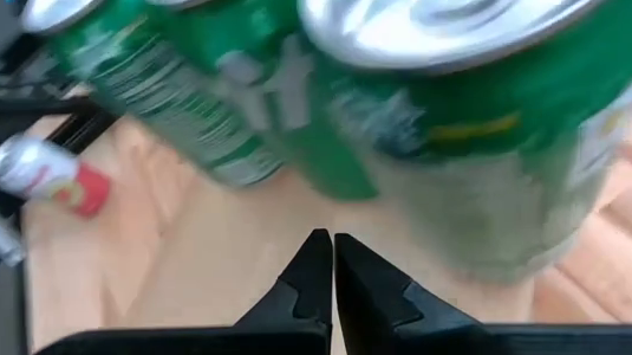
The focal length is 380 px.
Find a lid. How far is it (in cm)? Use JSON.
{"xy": [434, 19], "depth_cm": 5.8}
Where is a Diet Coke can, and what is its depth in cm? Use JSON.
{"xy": [32, 168], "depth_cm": 43.6}
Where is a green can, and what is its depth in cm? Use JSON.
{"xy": [88, 8], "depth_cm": 12.1}
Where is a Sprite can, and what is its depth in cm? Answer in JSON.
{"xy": [487, 65], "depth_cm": 5.3}
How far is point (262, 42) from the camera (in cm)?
9.7
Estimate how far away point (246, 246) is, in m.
0.203
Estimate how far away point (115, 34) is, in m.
0.127
